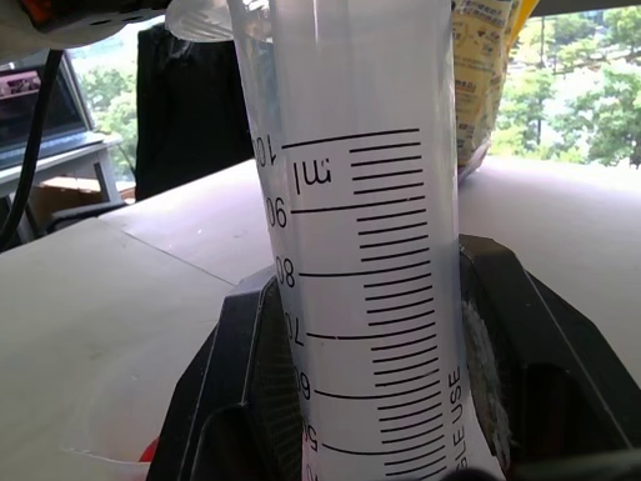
What distance is the point at (306, 25) from the camera at in centimeters? Just the number. Answer: 7.4
Estimate how far from the lens the point at (397, 135) is. I need it in centimeters. Just the number. Answer: 7.4
Estimate how far from the lens the point at (369, 354) is. I need it in centimeters. Just the number. Answer: 8.1
distance from camera to the point at (372, 140) in centimeters? Just the number. Answer: 7.4
What distance is the point at (336, 301) from the camera at in centimeters? Just the number. Answer: 7.9
So is the point at (411, 118) further from the camera than 20cm, would you say? Answer: Nope.
Determine whether the point at (436, 385) is positioned at a distance of less than 6cm from the camera. Answer: Nope.
